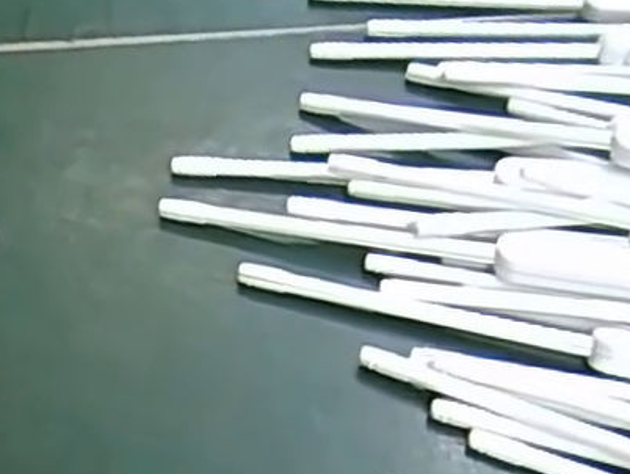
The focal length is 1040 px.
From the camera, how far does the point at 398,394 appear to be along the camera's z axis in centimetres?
28.6

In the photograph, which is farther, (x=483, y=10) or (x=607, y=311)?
(x=483, y=10)

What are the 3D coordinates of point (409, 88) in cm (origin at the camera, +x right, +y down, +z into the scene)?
(3.2, -5.1, 35.7)

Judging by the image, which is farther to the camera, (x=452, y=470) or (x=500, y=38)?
(x=500, y=38)

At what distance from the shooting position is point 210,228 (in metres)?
0.313

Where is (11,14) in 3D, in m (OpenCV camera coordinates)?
(-0.107, -0.078, 0.366)

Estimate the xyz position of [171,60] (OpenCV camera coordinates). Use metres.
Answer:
(-0.050, -0.062, 0.363)

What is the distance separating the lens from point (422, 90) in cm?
35.4

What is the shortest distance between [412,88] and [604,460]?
14.2 cm

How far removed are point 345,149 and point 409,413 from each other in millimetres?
92

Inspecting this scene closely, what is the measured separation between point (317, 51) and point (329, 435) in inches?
5.64

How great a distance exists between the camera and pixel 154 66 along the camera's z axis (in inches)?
14.23

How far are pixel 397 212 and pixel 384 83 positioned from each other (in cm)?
6.6

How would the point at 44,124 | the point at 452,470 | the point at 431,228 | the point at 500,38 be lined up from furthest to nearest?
the point at 500,38 > the point at 44,124 > the point at 431,228 > the point at 452,470

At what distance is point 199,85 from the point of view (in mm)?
356

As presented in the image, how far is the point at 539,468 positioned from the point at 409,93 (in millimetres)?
138

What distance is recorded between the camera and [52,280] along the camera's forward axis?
303mm

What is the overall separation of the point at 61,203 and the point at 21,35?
0.078 meters

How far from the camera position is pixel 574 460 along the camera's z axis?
0.274 metres

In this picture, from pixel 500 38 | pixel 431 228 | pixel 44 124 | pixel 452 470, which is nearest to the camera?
pixel 452 470

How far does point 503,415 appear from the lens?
0.280 meters

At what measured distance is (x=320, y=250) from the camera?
1.017 feet
